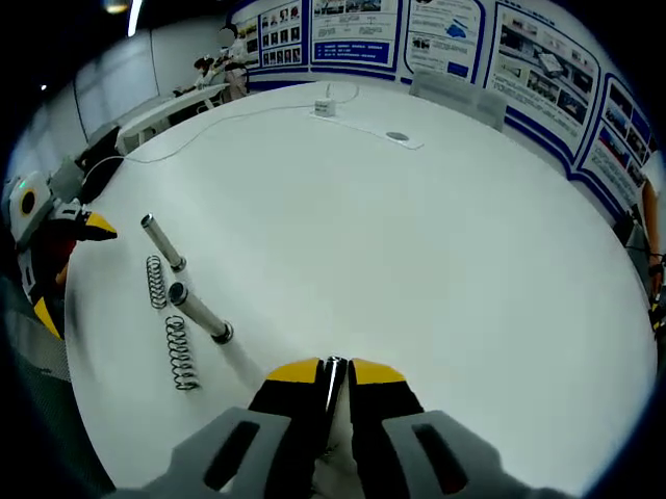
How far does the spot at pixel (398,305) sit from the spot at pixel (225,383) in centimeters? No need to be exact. 13 centimeters
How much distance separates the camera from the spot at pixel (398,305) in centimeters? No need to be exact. 15 centimeters
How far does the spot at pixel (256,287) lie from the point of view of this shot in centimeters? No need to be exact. 15 centimeters
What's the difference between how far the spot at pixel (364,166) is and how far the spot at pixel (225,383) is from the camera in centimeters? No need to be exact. 15 centimeters
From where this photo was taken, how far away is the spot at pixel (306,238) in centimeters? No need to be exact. 18 centimeters
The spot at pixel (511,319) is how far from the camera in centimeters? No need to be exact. 14 centimeters
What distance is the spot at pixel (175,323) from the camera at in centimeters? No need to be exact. 13 centimeters
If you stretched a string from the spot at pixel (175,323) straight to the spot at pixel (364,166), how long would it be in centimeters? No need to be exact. 26 centimeters
